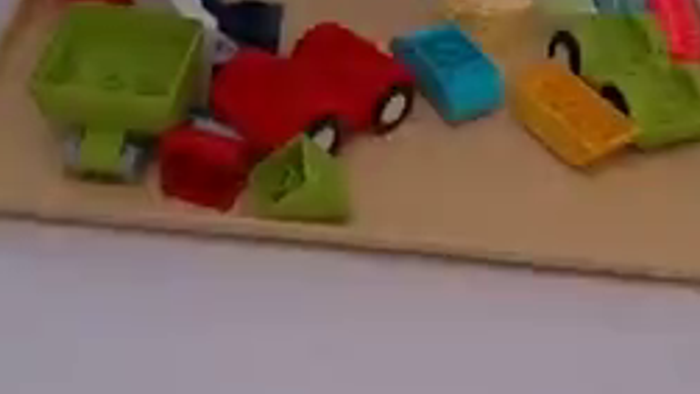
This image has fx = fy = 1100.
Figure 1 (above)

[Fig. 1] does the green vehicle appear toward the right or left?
left

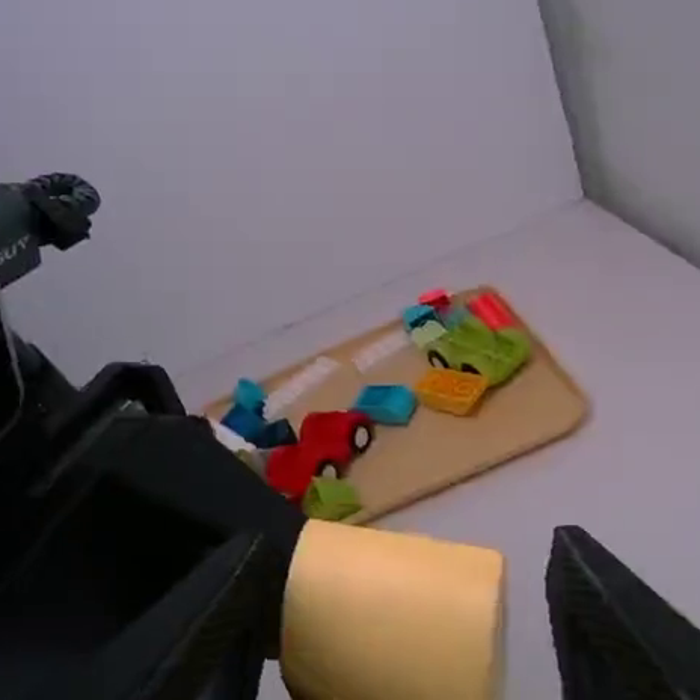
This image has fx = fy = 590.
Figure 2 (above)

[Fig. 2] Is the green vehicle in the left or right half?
right

